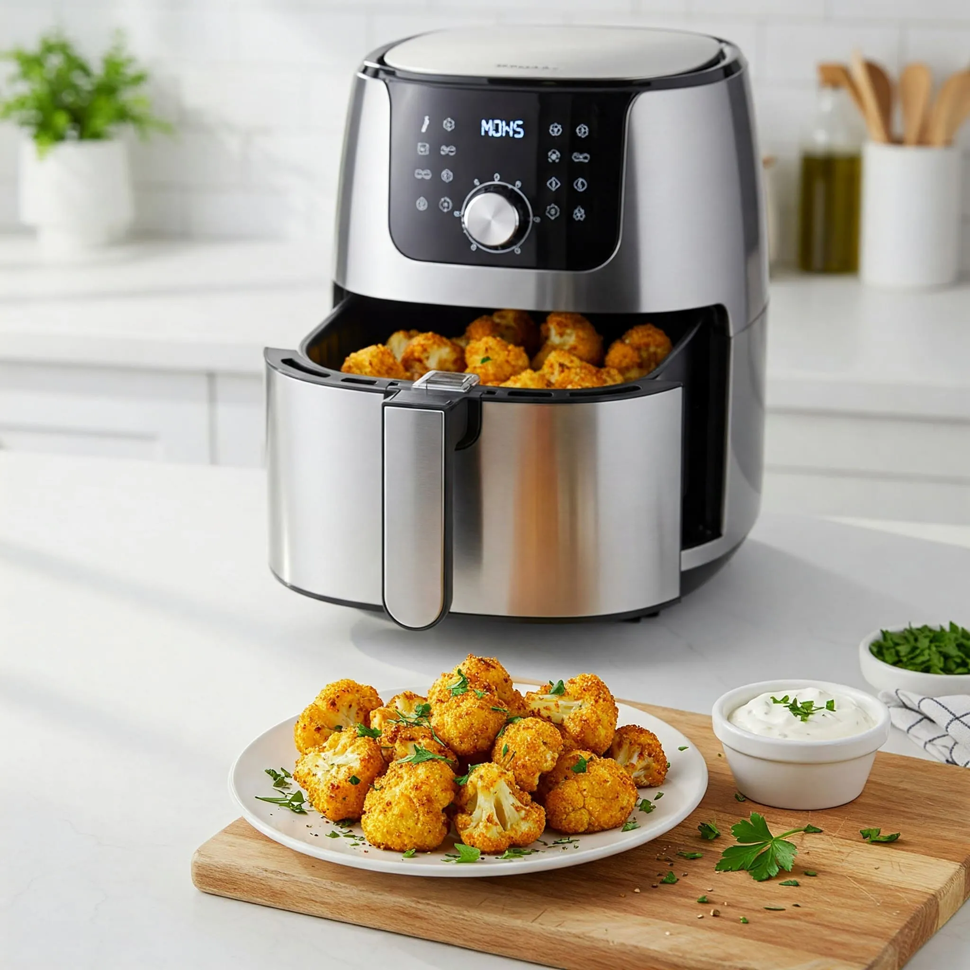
[request] For this image, is the camera closer to the white plate or not, when compared with the white utensil crock at (910, 215)? Write 1 for yes and 0 for no.
[reply] 1
[request] Does the glass olive oil bottle appear deeper in the image than the white ceramic dip bowl at (798, 758)? Write 1 for yes and 0 for no.
[reply] 1
[request] Depth to the white plant pot, please. I need it in cm.
[reply] roughly 250 centimeters
[request] Depth estimate for the pile of cauliflower bites at (473, 758), please. I need it in cm.
[reply] roughly 122 centimeters
[request] If you measured straight from the white utensil crock at (910, 215) to the pile of cauliflower bites at (473, 758) with a ruler, what would you get, in cm?
[reply] roughly 125 centimeters
